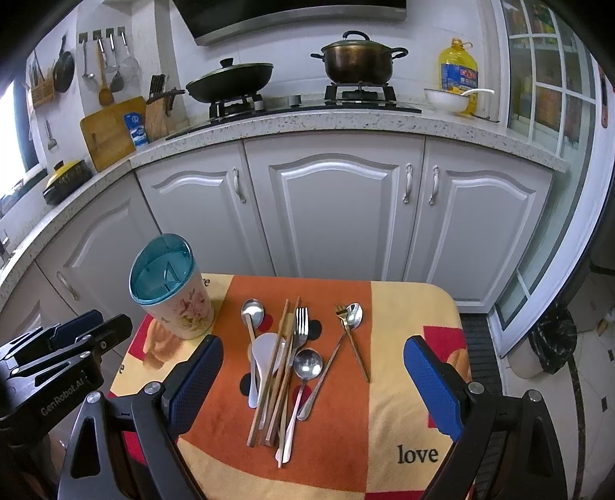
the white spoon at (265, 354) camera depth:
0.318 m
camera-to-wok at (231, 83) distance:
0.546 m
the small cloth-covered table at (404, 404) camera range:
0.256 m
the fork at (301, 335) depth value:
0.348 m
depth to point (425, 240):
0.635 m
